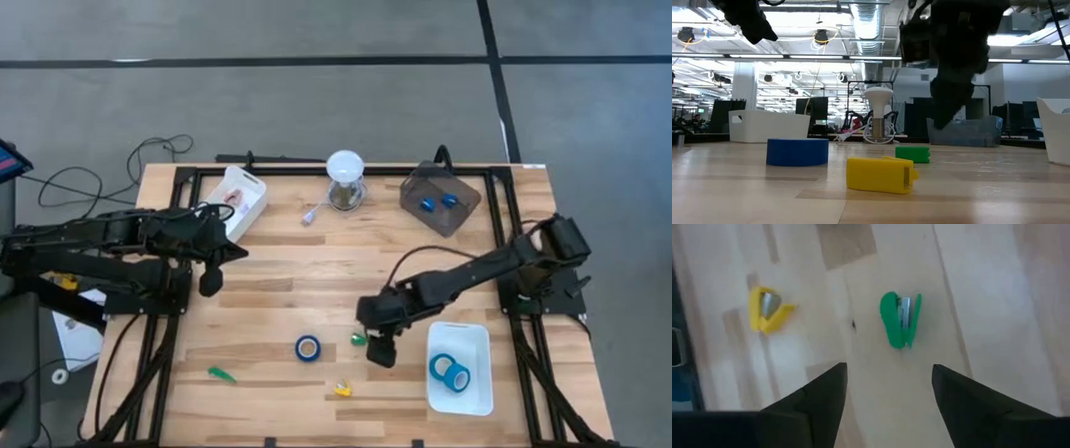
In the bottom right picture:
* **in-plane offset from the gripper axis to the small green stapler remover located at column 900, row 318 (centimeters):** 1 to the right, 2 up
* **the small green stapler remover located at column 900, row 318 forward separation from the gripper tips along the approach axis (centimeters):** 4
